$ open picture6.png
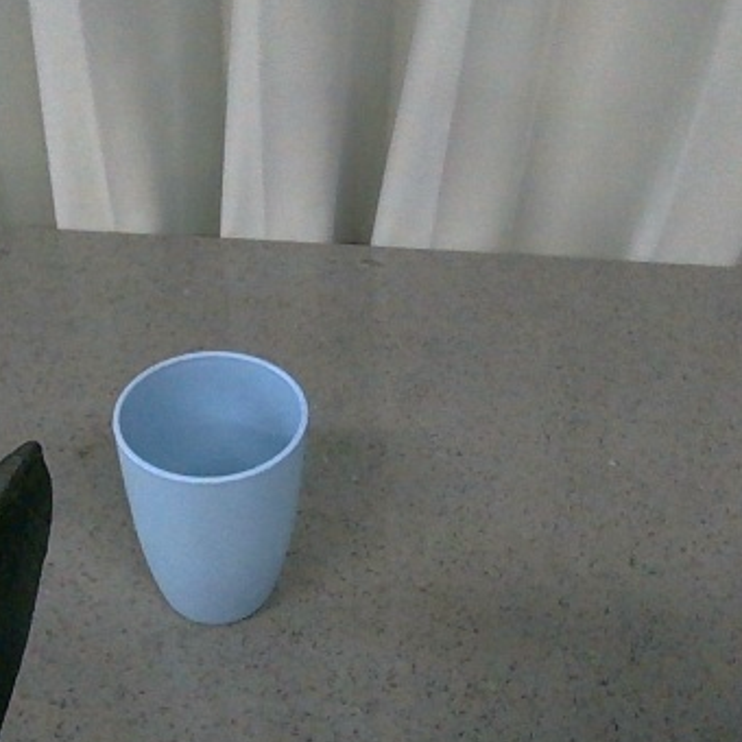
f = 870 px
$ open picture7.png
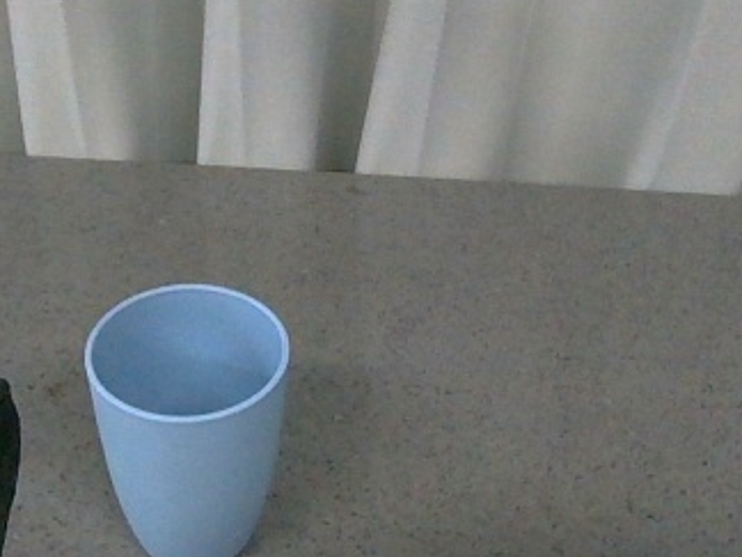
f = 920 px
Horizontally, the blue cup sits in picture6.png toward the left.
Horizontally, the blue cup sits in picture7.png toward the left.
